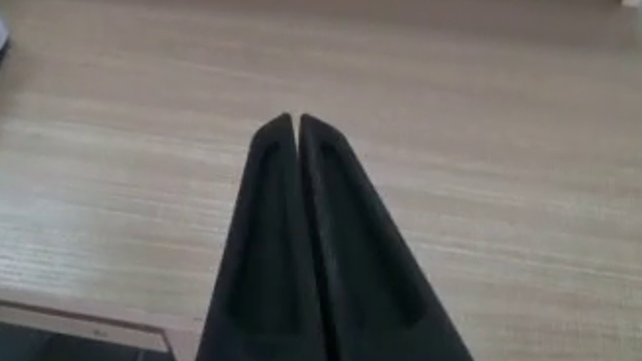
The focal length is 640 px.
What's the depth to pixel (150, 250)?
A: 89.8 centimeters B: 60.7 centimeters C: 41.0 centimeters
C
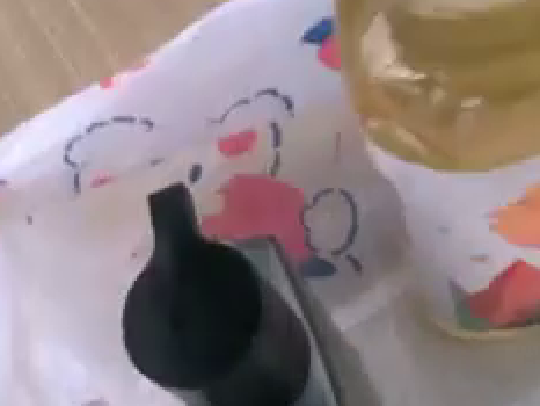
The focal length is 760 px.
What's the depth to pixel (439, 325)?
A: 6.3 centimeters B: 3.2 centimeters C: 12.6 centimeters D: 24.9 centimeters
D
